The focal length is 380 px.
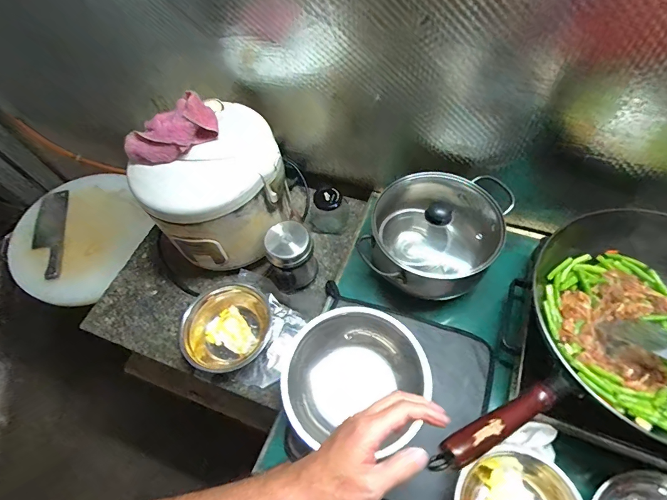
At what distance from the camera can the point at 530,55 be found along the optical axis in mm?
529

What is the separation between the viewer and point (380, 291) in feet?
2.544

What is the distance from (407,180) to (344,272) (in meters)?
0.212

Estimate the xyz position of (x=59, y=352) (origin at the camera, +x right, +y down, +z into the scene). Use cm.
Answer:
(-111.7, 41.7, 155.4)

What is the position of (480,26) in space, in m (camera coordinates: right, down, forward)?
(0.197, -0.300, 0.512)

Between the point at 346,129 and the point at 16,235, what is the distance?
0.848m

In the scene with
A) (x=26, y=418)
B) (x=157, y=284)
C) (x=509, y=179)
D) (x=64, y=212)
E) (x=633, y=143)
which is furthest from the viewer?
(x=26, y=418)

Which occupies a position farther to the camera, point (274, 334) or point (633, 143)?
point (274, 334)

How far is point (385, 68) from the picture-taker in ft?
2.052

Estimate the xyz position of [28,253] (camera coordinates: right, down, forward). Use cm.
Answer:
(-76.3, 0.9, 95.5)

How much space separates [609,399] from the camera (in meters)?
0.514

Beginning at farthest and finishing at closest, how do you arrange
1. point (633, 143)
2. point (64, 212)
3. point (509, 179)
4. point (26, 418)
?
1. point (26, 418)
2. point (64, 212)
3. point (509, 179)
4. point (633, 143)

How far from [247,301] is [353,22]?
0.517 m

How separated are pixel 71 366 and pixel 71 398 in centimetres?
12.9

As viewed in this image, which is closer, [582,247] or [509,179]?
[582,247]

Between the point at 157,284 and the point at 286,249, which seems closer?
the point at 286,249

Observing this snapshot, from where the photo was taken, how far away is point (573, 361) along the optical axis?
547mm

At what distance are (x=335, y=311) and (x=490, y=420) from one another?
28.9cm

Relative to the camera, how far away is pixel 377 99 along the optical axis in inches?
27.65

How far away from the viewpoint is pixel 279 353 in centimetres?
68.6

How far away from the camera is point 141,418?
1.574 metres

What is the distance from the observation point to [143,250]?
2.799 ft

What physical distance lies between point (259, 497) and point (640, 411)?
0.499 meters
